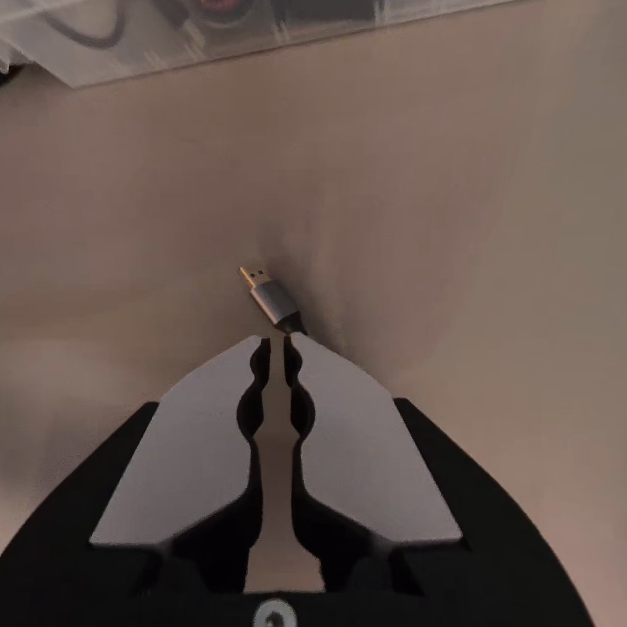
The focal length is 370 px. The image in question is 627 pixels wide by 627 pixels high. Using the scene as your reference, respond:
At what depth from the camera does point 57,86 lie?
23.4cm

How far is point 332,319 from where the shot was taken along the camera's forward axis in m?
0.182

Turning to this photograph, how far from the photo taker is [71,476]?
0.068 meters

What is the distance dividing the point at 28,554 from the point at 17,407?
21.2 cm

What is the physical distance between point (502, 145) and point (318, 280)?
9.5 cm

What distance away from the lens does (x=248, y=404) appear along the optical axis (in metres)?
0.095

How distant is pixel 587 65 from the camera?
0.577 feet

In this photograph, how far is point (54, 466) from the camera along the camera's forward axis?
202mm

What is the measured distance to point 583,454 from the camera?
15.5 centimetres

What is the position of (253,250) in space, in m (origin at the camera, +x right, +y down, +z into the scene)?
(-0.032, -0.030, 0.195)

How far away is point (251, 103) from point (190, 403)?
172 mm

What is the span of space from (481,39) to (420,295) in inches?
4.40

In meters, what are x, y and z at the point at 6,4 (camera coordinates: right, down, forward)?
(-0.135, -0.132, 0.171)

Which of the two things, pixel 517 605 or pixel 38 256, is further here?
pixel 38 256

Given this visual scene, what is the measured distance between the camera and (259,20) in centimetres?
18.8

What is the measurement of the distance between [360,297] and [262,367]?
77 millimetres

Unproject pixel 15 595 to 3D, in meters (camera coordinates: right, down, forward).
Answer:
(-0.045, 0.043, 0.047)

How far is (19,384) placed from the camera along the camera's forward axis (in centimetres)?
21.4

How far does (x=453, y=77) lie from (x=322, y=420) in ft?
0.559
